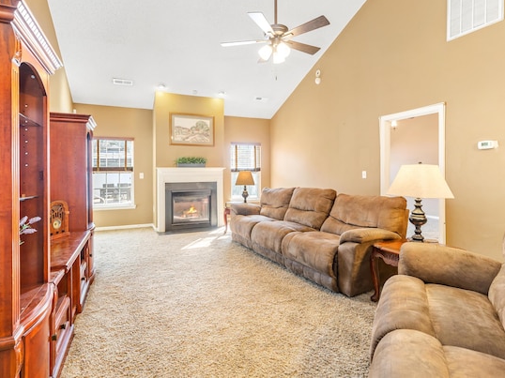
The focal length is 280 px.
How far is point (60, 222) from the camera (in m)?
2.724
